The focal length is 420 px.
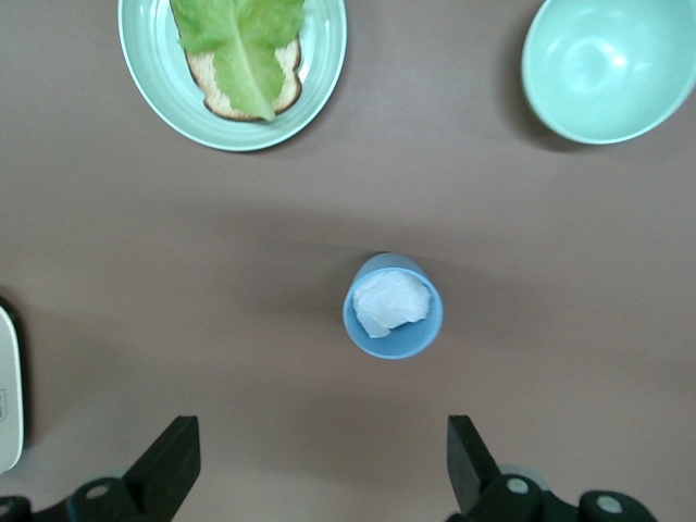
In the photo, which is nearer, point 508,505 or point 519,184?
point 508,505

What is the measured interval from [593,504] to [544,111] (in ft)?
1.060

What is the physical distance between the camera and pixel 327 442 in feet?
1.616

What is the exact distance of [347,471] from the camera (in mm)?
502

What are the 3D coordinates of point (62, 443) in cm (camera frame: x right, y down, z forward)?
(-35.5, 21.8, 51.3)

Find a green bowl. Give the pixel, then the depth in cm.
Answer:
(609, 65), 36.2 cm

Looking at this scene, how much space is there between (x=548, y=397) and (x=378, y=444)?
19.8 centimetres

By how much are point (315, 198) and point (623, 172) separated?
0.295 m

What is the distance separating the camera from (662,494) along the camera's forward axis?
48.9 centimetres

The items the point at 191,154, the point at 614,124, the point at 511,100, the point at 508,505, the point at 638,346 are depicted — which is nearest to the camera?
the point at 508,505

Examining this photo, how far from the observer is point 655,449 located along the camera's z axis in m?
0.474

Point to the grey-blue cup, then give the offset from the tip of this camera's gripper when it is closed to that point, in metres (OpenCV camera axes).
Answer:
[394, 308], offset (0.049, -0.024, 0.217)

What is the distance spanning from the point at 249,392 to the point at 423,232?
0.266m

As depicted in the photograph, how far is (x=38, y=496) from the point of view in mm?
537

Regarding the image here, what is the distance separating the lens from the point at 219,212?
0.427m

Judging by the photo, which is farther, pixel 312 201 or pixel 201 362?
pixel 201 362

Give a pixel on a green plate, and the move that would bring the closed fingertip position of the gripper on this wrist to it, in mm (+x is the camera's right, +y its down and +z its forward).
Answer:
[143,65], offset (-178, -243, 214)

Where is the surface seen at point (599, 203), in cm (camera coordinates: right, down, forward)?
(24.1, -6.0, 40.6)

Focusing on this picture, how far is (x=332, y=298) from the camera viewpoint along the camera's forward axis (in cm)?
44.5

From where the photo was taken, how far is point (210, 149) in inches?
16.17
